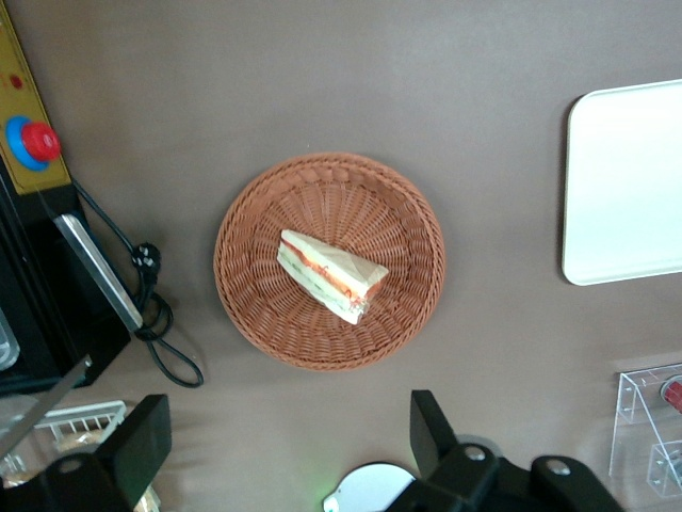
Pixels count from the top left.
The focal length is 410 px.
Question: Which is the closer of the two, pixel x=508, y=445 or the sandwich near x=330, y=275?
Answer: The sandwich near x=330, y=275

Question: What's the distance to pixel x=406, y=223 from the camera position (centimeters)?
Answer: 54.4 centimeters

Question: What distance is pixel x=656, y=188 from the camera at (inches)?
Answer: 22.2 inches

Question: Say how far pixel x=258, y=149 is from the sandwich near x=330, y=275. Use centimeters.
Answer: 18.9 centimeters

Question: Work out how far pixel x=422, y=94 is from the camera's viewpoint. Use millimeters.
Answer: 514 millimeters

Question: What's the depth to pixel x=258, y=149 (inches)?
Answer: 20.7 inches

